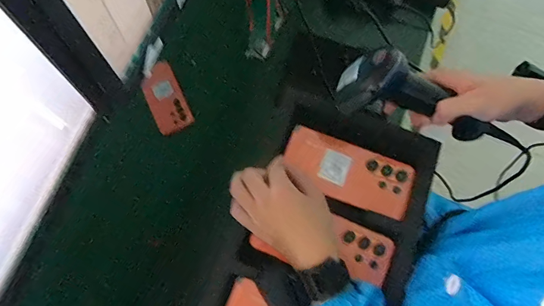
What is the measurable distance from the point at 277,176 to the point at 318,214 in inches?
2.57

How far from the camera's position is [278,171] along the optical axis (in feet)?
1.450

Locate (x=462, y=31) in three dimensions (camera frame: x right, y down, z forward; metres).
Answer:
(0.867, -0.552, 1.663)

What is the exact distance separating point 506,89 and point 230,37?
0.620 meters

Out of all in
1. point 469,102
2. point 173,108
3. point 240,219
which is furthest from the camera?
point 173,108

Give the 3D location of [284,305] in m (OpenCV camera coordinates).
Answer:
(0.014, 0.165, 0.396)

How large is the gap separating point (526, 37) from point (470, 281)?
1.632 meters

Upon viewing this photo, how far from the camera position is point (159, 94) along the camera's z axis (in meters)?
0.835

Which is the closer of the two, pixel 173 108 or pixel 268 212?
pixel 268 212

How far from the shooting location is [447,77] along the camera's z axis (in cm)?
41.2

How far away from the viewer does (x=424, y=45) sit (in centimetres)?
91.0

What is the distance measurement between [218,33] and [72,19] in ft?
2.096

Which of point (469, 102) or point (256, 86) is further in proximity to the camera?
point (256, 86)

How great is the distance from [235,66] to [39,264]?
61.6cm

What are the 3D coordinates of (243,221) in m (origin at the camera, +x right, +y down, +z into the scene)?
(-0.033, 0.080, 0.429)

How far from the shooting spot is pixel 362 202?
0.473 metres

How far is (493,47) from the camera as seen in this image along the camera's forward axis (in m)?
1.633

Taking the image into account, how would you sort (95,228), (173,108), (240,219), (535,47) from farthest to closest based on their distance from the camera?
(535,47) → (173,108) → (95,228) → (240,219)

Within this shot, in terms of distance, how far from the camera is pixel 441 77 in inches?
16.30

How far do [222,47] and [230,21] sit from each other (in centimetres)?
7.0

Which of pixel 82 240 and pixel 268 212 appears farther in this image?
pixel 82 240

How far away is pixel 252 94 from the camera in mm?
933

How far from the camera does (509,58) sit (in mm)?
1618
